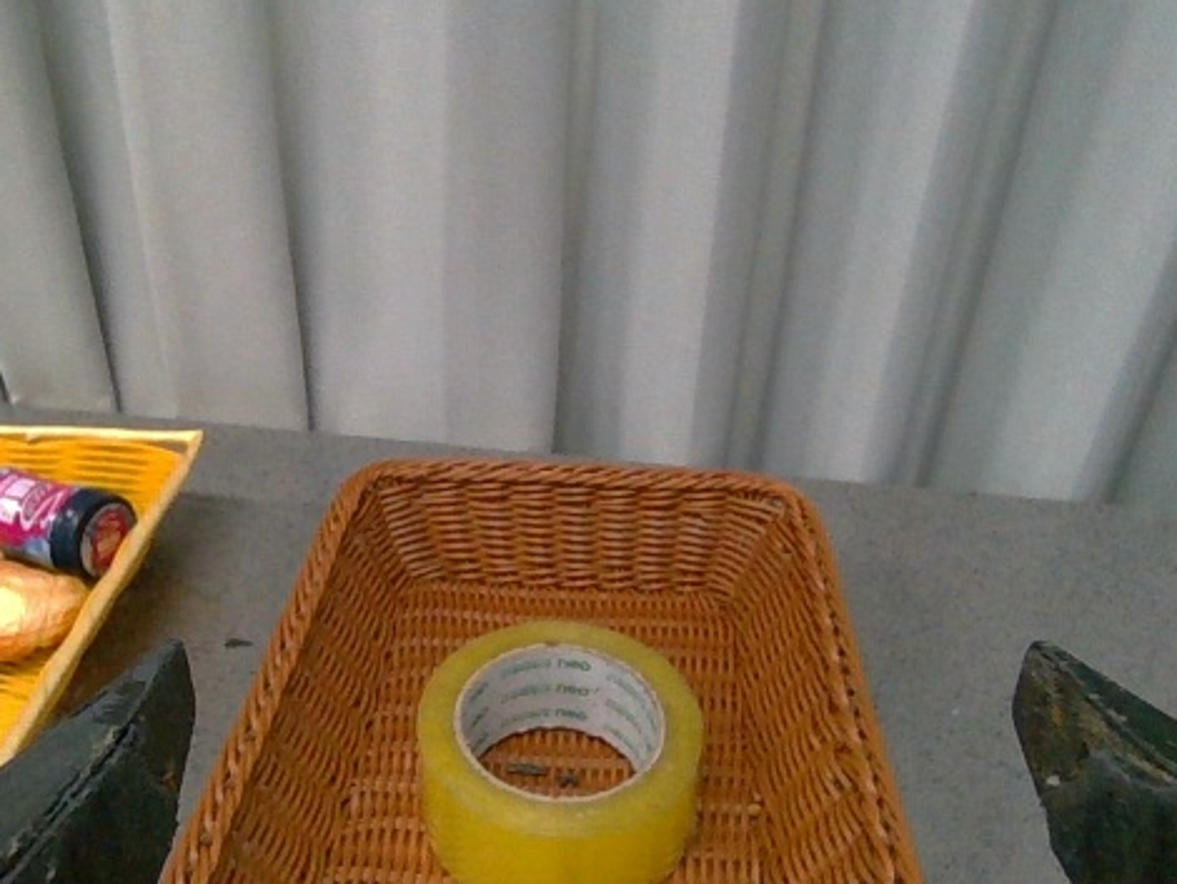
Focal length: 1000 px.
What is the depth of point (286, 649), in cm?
41.3
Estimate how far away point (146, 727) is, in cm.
8.5
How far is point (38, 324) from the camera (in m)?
0.670
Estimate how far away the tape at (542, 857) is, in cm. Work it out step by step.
Real size ≈ 10.1 cm
Edge pixels: (421, 771), (697, 771)
Apparent size = 697 - 421 = 276 px
Depth = focal length * real size / apparent size = 1000 * 10.1 / 276 = 36.6 cm
